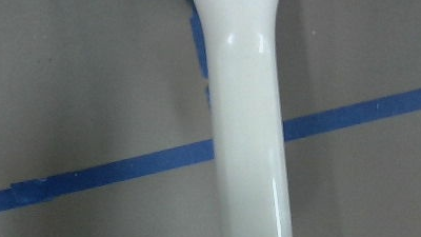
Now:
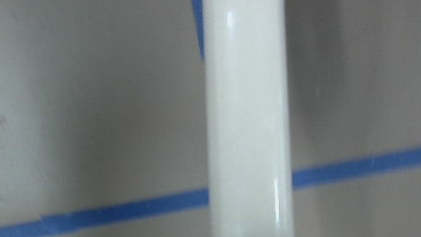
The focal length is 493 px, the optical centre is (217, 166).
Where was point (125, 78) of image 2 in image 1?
[98, 19]
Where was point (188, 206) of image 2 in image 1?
[177, 165]
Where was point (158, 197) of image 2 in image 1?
[142, 155]
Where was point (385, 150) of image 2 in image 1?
[391, 89]
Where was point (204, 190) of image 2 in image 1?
[193, 144]
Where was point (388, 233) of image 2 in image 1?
[399, 184]
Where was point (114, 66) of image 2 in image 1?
[84, 6]
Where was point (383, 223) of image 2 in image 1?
[392, 173]
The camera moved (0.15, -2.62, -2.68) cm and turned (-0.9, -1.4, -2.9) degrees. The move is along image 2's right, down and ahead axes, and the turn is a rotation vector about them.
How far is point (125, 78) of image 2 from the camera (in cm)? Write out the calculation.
Same point in image 1: (98, 19)
Lens distortion: small
Without the rotation = (98, 19) rotated by (0.9, 1.4, 2.9) degrees = (118, 6)
Shift in y = 6 - 78 = -72 px
Pixels from centre = 6 - 166 = -160 px
Depth = (focal length * move down - pixels from centre * move ahead) / shift = (493 * (-2.62) - (-160) * (-2.68)) / (-72) = (-1291.66 - 428.8) / (-72) = -1720.46 / (-72) = 23.9 cm
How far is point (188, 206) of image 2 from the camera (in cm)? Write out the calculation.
Same point in image 1: (177, 165)
Lens distortion: small
Without the rotation = (177, 165) rotated by (0.9, 1.4, 2.9) degrees = (189, 156)
Shift in y = 156 - 206 = -50 px
Pixels from centre = 156 - 166 = -10 px
Depth = (focal length * move down - pixels from centre * move ahead) / shift = (493 * (-2.62) - (-10) * (-2.68)) / (-50) = (-1291.66 - 26.8) / (-50) = -1318.46 / (-50) = 26.4 cm
